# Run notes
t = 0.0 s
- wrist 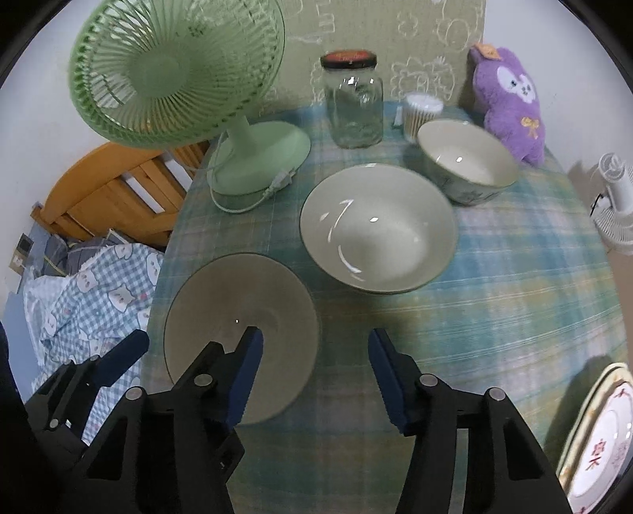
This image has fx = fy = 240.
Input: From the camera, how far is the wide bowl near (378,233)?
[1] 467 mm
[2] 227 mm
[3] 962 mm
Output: [2] 227 mm
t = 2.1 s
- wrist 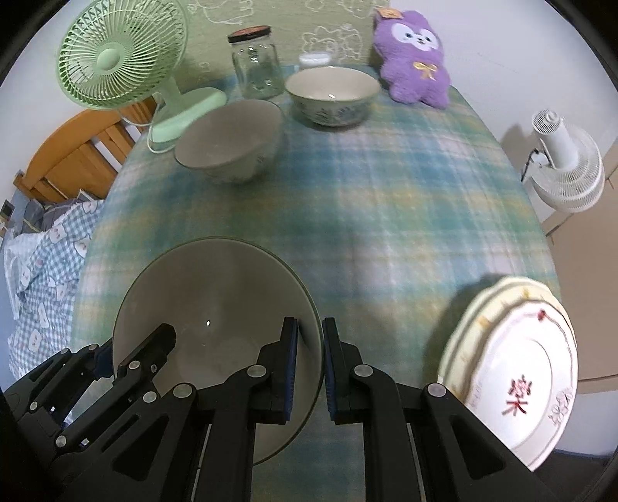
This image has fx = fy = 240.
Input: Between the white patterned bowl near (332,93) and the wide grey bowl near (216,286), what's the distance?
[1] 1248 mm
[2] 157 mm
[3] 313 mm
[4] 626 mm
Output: [3] 313 mm
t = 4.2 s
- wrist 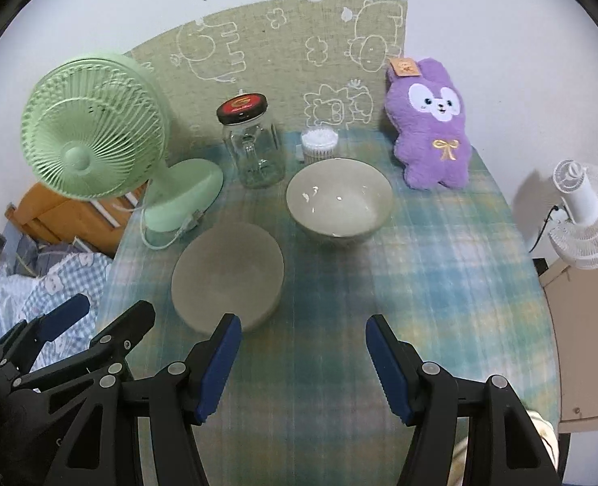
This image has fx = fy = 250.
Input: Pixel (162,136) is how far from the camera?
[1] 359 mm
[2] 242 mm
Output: [2] 242 mm
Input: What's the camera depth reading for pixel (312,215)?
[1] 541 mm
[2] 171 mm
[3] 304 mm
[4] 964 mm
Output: [3] 304 mm
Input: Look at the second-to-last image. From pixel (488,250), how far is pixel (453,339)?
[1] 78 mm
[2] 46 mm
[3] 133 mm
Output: [3] 133 mm
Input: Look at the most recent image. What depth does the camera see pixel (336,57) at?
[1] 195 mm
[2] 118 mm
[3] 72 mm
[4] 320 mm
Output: [4] 320 mm
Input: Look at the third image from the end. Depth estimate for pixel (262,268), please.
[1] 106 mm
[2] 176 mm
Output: [2] 176 mm
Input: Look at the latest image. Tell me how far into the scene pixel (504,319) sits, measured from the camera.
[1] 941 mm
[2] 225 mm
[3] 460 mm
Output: [2] 225 mm
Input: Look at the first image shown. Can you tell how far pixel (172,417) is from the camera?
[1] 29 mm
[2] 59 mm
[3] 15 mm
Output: [2] 59 mm
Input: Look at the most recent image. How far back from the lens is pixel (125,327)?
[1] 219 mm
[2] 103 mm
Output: [2] 103 mm
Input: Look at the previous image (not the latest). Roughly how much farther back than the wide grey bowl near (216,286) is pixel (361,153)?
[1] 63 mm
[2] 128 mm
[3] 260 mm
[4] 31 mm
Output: [2] 128 mm
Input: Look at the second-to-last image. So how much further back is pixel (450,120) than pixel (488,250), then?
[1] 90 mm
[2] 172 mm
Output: [1] 90 mm
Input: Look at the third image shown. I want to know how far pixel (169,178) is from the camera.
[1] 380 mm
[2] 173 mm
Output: [1] 380 mm
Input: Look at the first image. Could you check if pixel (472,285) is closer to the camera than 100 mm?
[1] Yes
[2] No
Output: [2] No
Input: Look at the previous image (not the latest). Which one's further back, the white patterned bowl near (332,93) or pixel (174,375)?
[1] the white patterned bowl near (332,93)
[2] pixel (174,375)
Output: [1] the white patterned bowl near (332,93)
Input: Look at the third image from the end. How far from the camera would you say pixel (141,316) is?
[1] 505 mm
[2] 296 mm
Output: [1] 505 mm
